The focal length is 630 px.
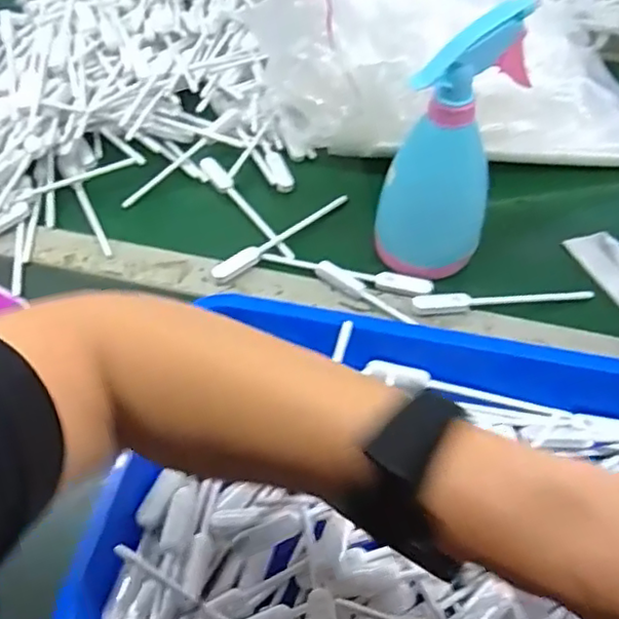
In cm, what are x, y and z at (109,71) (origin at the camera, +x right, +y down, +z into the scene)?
(-19.5, -23.0, 61.9)

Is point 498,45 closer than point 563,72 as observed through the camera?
Yes

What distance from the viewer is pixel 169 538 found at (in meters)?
0.386

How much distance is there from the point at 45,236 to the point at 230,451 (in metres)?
0.380

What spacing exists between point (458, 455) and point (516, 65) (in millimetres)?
297

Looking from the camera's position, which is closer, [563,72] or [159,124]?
[563,72]

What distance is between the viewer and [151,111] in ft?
2.006

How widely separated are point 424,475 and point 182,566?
205 millimetres

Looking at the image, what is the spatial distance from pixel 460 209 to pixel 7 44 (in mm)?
457

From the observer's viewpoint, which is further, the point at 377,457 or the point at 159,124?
the point at 159,124

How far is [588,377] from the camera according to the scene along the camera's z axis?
437 millimetres

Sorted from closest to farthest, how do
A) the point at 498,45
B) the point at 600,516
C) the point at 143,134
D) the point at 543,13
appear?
the point at 600,516 < the point at 498,45 < the point at 543,13 < the point at 143,134

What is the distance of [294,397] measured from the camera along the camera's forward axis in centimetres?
26.1

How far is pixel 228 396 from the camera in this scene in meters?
0.265

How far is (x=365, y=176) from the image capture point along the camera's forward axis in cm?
59.0

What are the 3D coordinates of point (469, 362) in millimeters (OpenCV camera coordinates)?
(114, 38, 454)

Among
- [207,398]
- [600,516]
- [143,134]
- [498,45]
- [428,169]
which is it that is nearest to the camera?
[600,516]

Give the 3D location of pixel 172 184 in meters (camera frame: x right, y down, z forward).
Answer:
(-0.128, -0.117, 0.596)

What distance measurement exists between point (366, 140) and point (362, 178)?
0.124 feet

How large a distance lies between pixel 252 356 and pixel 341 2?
0.363 meters

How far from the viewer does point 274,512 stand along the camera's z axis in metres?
0.395

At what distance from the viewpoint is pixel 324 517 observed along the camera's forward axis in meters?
0.395

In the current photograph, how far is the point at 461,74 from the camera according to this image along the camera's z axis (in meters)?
0.416
